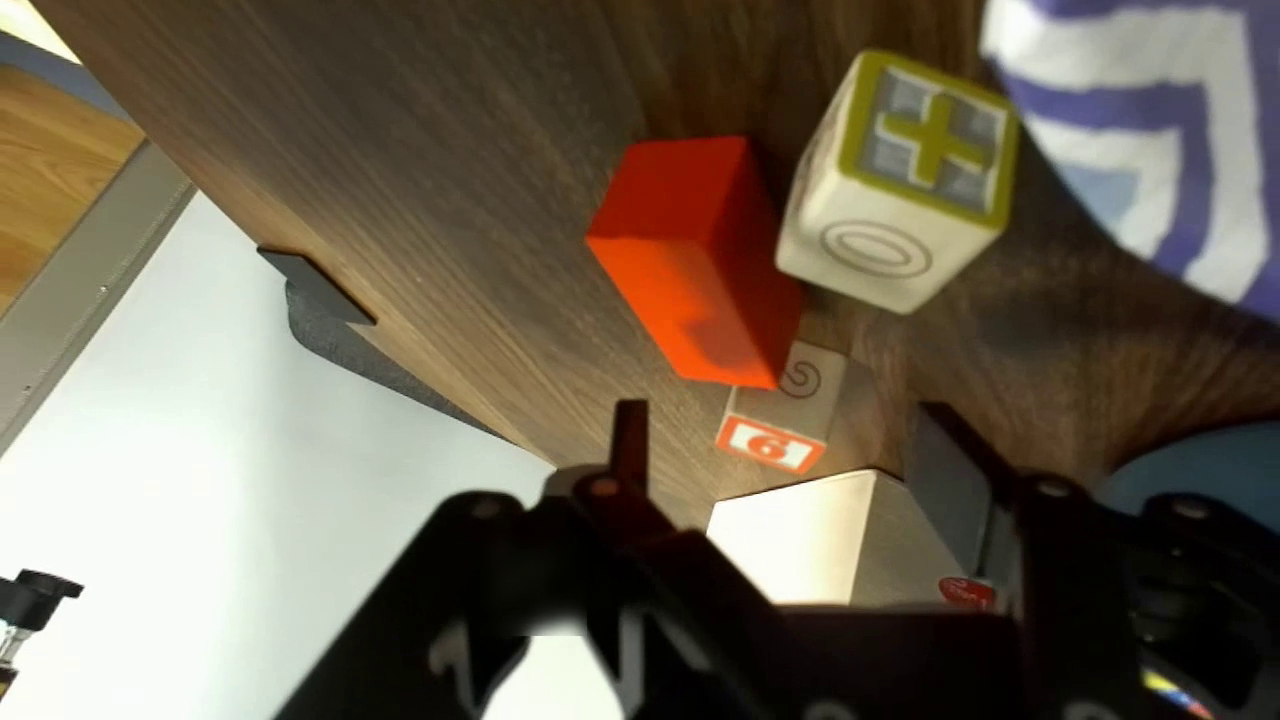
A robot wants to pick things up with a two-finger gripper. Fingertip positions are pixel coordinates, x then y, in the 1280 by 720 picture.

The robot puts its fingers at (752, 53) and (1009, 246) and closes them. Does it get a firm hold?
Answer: Yes

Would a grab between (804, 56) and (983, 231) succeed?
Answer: Yes

